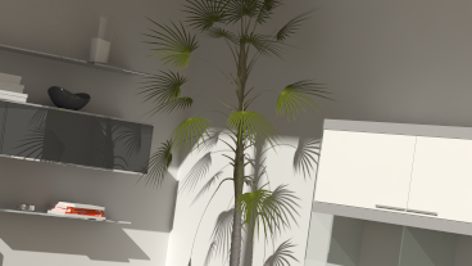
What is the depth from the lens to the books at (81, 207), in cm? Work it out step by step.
Edges: (54, 205), (105, 209)
Physical size parallel to the image plane ≈ 29.9 cm
Size in pixels = sqrt((105 - 54)^2 + (209 - 205)^2) = 51 px
Focal length ≈ 1140 px
Distance = focal length * physical size / size in pixels = 1140 * 29.9 / 51 = 668.4 cm
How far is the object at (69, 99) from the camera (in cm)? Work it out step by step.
Edges: (47, 90), (89, 101)
Physical size parallel to the image plane ≈ 25.4 cm
Size in pixels = sqrt((89 - 47)^2 + (101 - 90)^2) = 43 px
Distance = focal length * physical size / size in pixels = 1140 * 25.4 / 43 = 673.4 cm
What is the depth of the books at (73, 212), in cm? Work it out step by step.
Edges: (47, 212), (103, 214)
Physical size parallel to the image plane ≈ 32.7 cm
Size in pixels = sqrt((103 - 47)^2 + (214 - 212)^2) = 56 px
Distance = focal length * physical size / size in pixels = 1140 * 32.7 / 56 = 665.7 cm
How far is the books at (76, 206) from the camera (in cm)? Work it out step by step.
Edges: (55, 205), (105, 208)
Physical size parallel to the image plane ≈ 29.4 cm
Size in pixels = sqrt((105 - 55)^2 + (208 - 205)^2) = 50 px
Distance = focal length * physical size / size in pixels = 1140 * 29.4 / 50 = 670.3 cm
